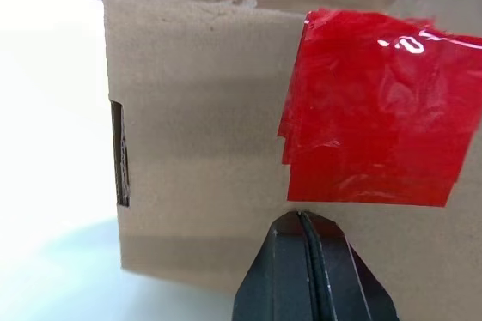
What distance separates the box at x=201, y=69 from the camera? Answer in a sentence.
Measured from the camera, the box at x=201, y=69 is 8.6 centimetres away.

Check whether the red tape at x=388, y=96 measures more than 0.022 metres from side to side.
yes

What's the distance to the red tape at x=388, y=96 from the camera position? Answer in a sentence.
The estimated depth of the red tape at x=388, y=96 from the camera is 7.8 centimetres.

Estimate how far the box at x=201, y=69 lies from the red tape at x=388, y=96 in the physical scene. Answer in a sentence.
Measured in 3D, the distance from the red tape at x=388, y=96 to the box at x=201, y=69 is 4.7 centimetres.

